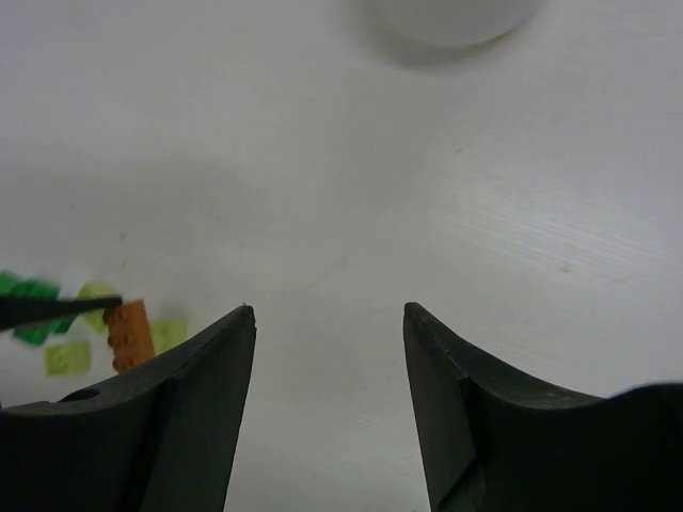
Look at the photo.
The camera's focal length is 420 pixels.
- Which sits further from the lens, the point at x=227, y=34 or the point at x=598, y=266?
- the point at x=227, y=34
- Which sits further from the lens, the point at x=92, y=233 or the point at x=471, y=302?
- the point at x=92, y=233
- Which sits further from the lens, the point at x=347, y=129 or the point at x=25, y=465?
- the point at x=347, y=129
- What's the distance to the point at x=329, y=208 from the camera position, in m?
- 0.364 m
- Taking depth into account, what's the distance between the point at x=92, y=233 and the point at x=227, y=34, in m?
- 0.234 m
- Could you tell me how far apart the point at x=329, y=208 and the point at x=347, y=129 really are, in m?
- 0.070 m
